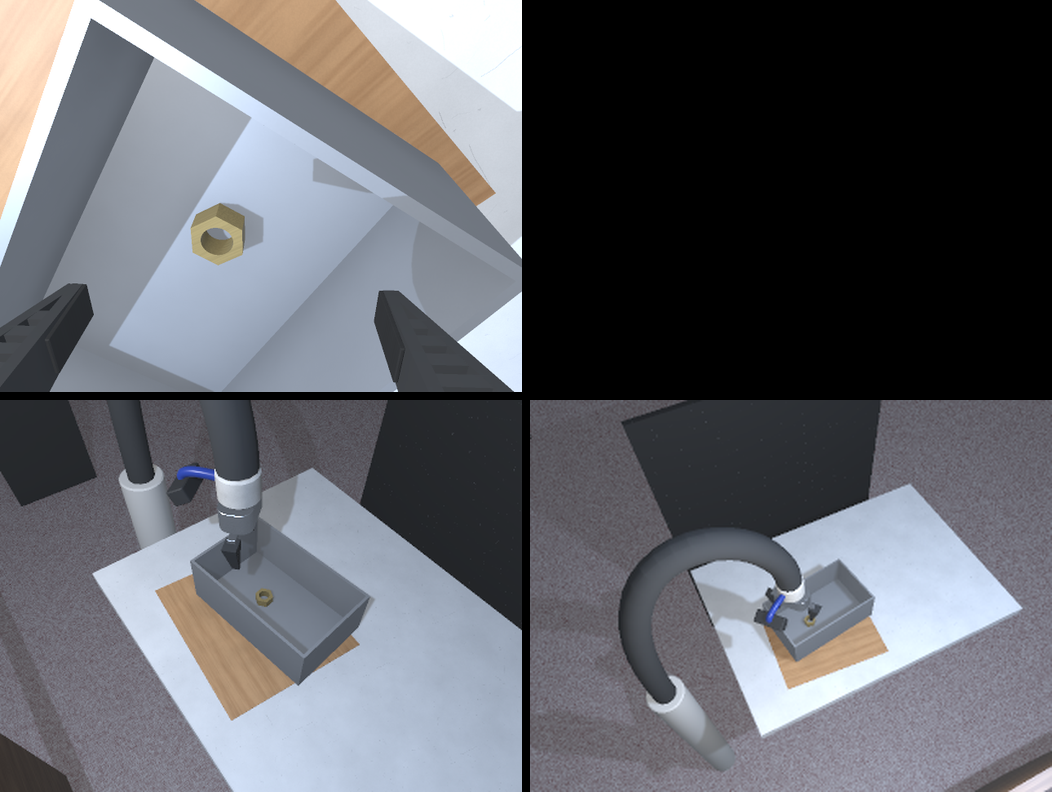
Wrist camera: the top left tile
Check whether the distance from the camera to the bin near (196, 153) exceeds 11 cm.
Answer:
Yep
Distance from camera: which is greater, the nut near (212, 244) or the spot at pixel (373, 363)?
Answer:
The nut near (212, 244)
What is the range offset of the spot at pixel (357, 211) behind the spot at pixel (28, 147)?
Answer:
About 9.6 cm
